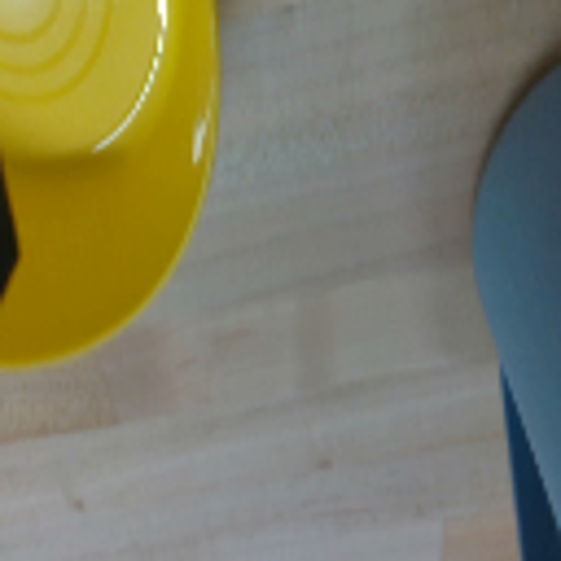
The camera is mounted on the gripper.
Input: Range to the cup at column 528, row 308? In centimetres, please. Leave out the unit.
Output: 14.5
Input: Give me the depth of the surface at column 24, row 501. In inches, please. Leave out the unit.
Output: 9.1
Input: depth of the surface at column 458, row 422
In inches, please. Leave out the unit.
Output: 8.7
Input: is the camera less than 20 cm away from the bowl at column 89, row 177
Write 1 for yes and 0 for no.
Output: 1
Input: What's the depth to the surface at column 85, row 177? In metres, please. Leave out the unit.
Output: 0.154
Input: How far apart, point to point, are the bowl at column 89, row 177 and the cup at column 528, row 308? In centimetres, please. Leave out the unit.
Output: 12.3
